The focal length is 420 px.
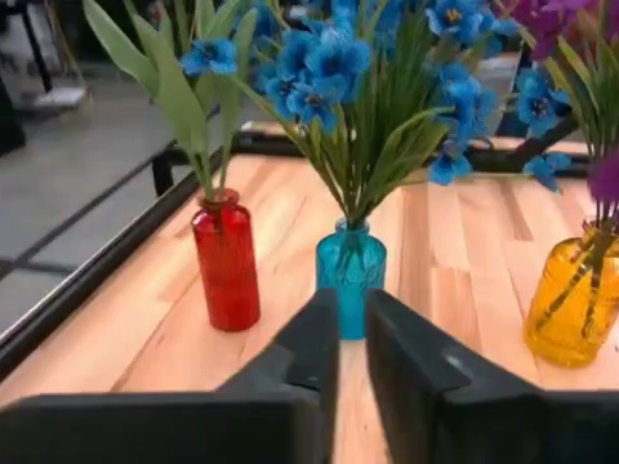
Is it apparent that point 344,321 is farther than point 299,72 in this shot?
Yes

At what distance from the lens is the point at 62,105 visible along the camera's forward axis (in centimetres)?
385.7

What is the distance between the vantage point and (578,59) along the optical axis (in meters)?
0.283

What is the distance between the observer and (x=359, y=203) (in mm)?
329

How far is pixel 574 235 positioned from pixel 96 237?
219.9 cm

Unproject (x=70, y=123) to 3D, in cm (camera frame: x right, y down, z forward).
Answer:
(-221.4, -100.8, 385.6)

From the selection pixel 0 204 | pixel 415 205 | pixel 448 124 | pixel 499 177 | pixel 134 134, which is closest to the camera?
pixel 448 124

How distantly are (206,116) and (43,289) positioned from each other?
192.0 cm

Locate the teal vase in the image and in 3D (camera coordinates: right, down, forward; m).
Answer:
(350,272), at (0.035, 0.035, 0.361)

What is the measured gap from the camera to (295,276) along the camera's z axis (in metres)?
0.478

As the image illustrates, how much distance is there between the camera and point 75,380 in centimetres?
35.5

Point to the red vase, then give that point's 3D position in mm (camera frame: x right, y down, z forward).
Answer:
(227, 263), at (-72, 28, 368)

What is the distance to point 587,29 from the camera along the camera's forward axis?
272mm

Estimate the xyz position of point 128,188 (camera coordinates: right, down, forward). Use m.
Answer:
(-1.167, -0.278, 2.690)

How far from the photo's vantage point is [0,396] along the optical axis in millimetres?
342

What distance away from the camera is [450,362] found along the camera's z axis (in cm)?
6.6

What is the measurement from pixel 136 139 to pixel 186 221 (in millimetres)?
3224

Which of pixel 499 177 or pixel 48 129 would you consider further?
pixel 48 129

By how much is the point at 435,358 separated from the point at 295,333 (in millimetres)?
25
